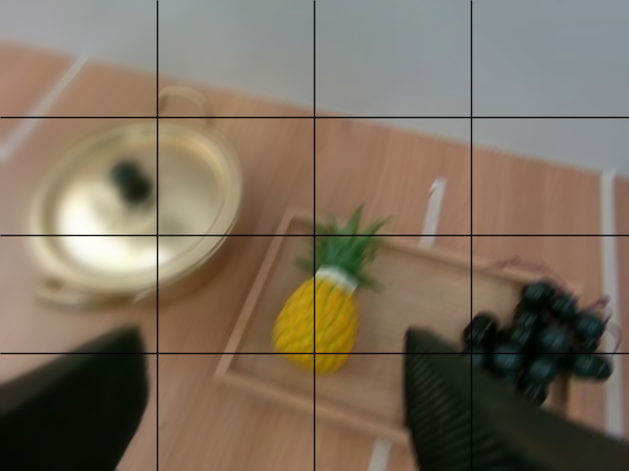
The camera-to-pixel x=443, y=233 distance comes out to 429mm.
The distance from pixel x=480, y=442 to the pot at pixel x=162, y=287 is 303mm.
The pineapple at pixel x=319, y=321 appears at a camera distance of 325mm.
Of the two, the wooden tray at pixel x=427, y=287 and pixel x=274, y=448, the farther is the wooden tray at pixel x=427, y=287.
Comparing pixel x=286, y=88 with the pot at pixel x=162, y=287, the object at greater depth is pixel x=286, y=88.
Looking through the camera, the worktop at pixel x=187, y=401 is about 362mm away.
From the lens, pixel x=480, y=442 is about 71mm away.
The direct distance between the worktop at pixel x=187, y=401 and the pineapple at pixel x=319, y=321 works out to 127mm.
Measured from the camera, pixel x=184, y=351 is 383mm away.
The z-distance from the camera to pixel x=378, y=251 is 414mm.
